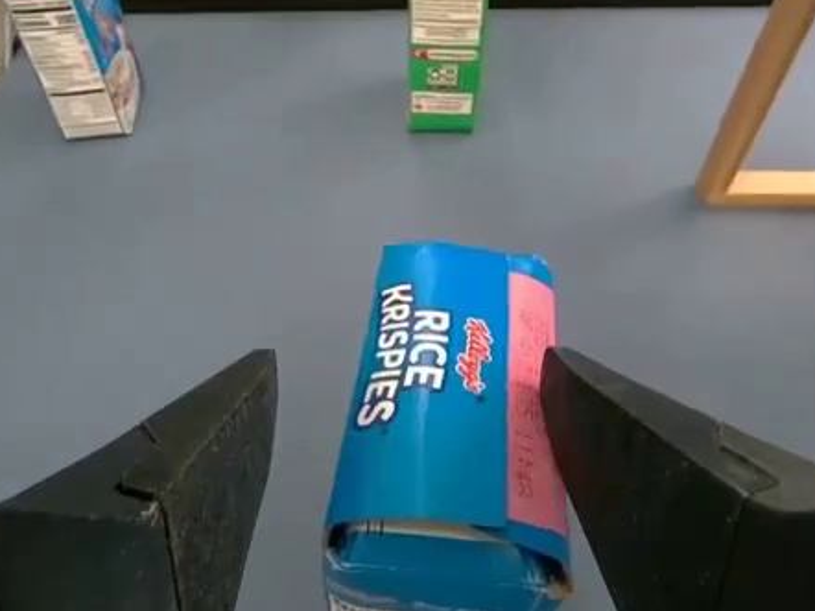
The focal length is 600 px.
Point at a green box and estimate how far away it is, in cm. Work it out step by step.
Location: (437, 58)
Edges: (410, 40), (482, 42)
Span in pixels = √((482 - 410)² + (42 - 40)²) = 72 px
Real span ≈ 3.9 cm
Depth = focal length × real span / span in pixels = 600 × 3.9 / 72 = 32.5 cm
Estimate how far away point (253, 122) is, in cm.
38.9
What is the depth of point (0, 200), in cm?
34.6
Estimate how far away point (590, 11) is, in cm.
47.5
